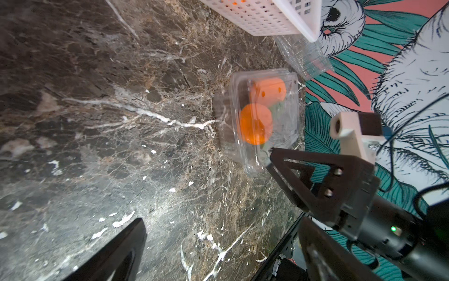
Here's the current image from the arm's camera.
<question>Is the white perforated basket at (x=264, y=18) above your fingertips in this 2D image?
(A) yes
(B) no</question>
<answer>(A)</answer>
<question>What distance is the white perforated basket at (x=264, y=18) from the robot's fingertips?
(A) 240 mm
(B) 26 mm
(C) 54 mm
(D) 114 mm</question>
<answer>(A)</answer>
